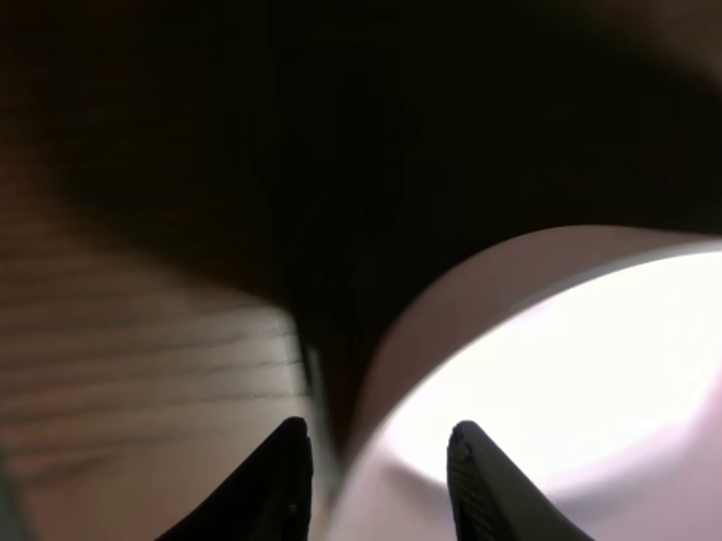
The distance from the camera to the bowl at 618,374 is 12.8 centimetres.
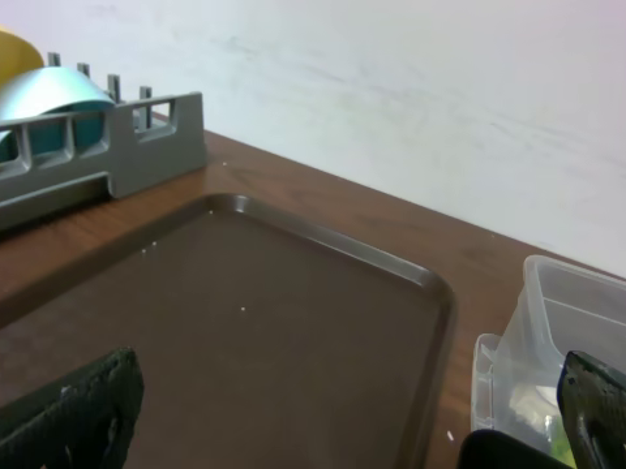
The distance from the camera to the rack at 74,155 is 41.2 centimetres.
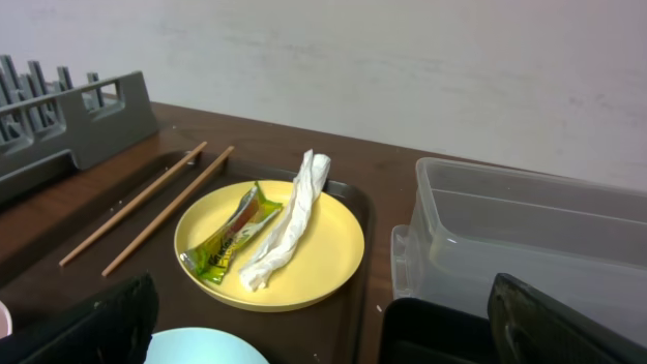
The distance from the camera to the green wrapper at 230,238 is 32.1 centimetres.
